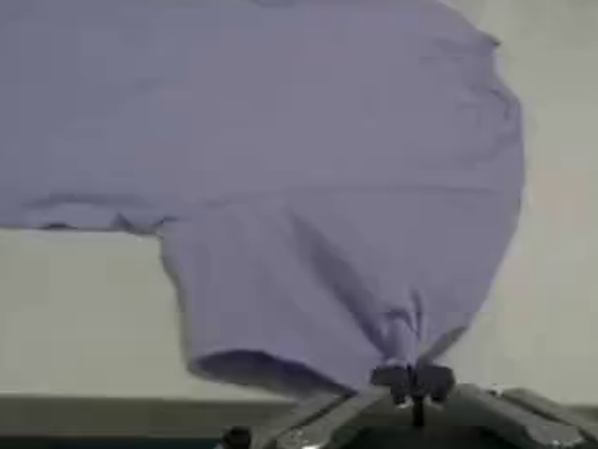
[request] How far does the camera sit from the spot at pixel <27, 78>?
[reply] 49.3 cm
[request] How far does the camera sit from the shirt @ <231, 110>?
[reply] 43.6 cm
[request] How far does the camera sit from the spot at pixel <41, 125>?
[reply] 43.1 cm
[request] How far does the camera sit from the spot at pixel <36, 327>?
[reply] 27.7 cm
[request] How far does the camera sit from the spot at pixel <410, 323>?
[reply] 24.6 cm
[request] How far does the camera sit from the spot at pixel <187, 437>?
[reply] 24.3 cm
